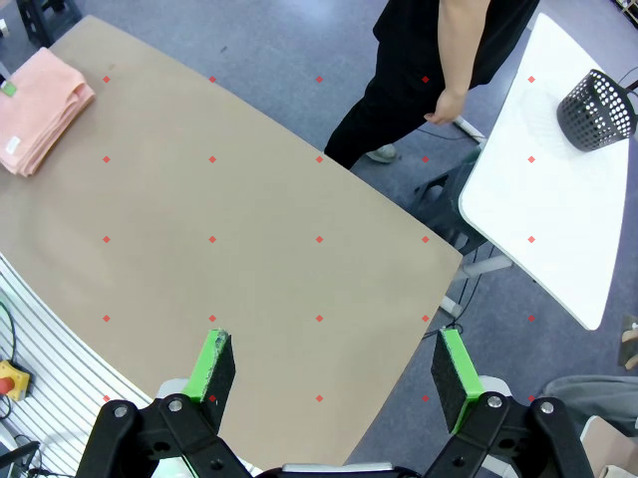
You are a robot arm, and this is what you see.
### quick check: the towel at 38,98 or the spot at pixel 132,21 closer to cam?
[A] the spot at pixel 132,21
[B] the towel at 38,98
[B]

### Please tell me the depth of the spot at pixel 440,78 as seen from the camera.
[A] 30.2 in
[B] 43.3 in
[A]

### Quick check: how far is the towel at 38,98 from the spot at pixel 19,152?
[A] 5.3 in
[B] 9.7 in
[A]

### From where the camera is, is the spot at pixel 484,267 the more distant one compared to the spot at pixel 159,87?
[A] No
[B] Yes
[B]

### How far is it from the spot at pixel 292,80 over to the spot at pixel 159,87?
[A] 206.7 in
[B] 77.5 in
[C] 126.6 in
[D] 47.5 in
[D]

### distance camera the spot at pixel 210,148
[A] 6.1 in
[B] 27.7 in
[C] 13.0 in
[B]

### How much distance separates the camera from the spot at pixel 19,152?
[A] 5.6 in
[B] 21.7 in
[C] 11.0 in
[B]

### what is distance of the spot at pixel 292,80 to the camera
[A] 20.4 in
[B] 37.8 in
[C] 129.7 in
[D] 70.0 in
[D]

